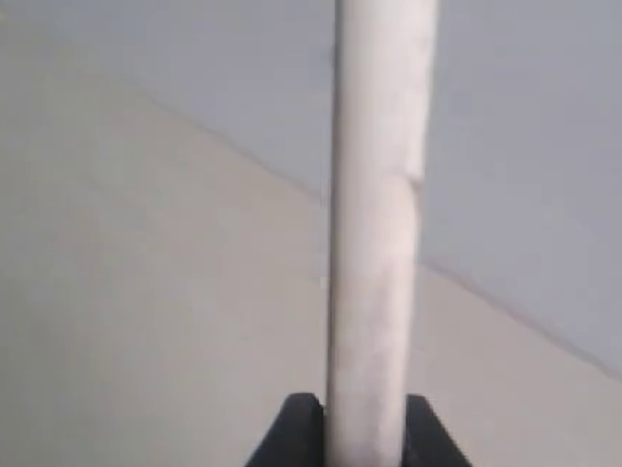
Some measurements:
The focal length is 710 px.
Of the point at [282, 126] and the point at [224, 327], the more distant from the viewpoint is the point at [282, 126].
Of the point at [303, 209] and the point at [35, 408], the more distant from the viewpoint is the point at [303, 209].
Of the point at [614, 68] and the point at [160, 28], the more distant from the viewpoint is the point at [160, 28].
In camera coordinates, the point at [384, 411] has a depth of 3.4 inches.
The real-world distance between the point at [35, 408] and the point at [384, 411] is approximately 15.0 inches.
